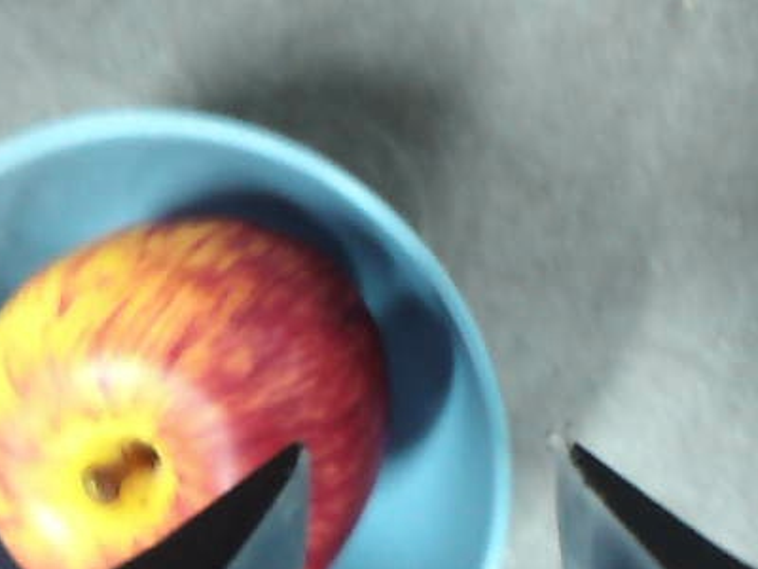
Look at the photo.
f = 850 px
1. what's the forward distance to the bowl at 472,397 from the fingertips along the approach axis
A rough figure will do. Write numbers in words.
Three centimetres
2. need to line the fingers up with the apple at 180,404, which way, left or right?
Left
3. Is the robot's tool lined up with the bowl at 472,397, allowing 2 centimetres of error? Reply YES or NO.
YES
